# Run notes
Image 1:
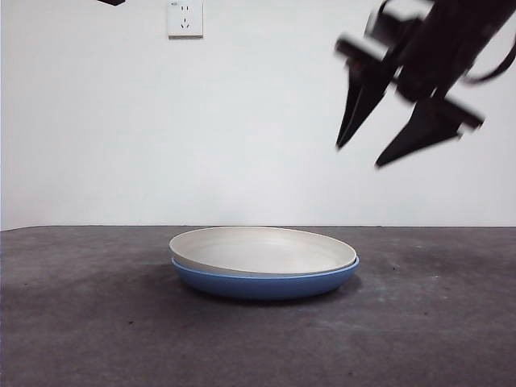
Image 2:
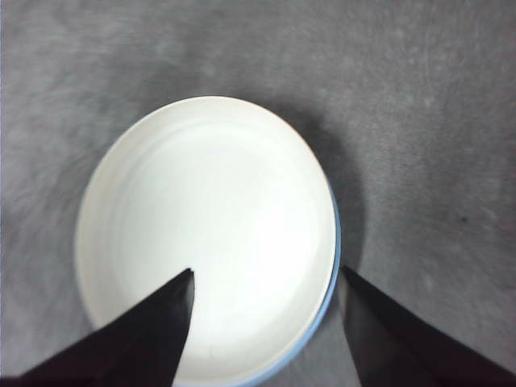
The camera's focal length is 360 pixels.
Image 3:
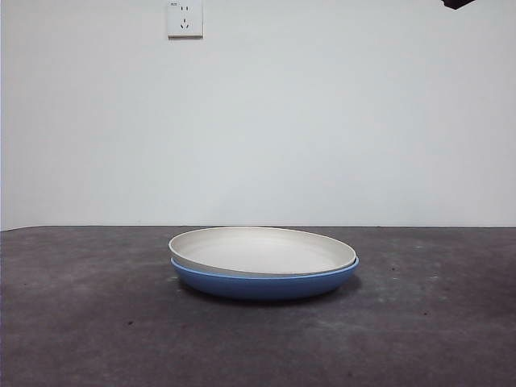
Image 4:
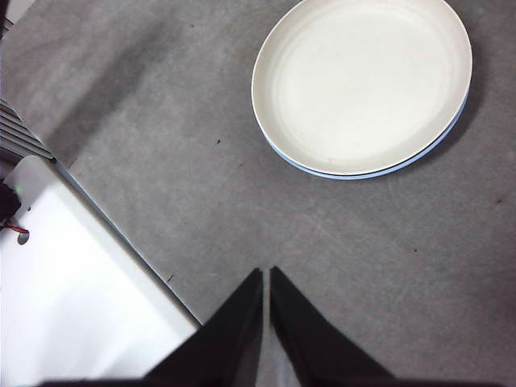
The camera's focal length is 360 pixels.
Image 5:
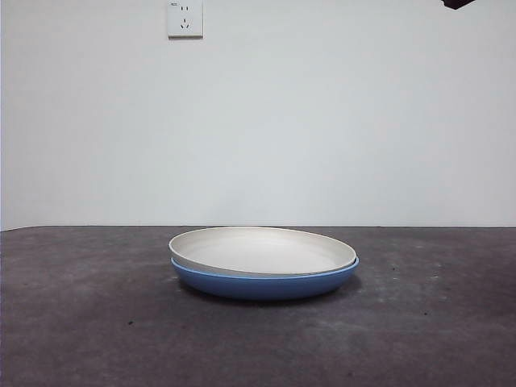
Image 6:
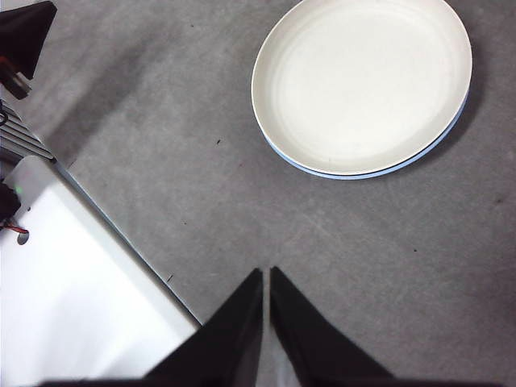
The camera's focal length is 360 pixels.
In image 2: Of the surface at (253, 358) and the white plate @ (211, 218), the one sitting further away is the white plate @ (211, 218).
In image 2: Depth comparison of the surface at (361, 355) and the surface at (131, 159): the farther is the surface at (131, 159).
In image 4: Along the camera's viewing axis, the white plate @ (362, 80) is 36.8 centimeters out.
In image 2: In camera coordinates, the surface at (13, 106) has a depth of 42.6 centimeters.
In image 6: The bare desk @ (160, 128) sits 44.5 centimeters from the camera.
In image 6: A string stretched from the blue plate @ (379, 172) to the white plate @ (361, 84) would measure 10.2 centimeters.
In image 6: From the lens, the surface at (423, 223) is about 31.3 centimeters away.
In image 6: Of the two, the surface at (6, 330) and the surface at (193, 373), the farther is the surface at (6, 330).
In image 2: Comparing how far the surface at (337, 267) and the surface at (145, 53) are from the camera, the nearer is the surface at (337, 267).
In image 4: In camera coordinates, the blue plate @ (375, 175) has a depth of 32.2 centimeters.
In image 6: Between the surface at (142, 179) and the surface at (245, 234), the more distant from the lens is the surface at (142, 179).
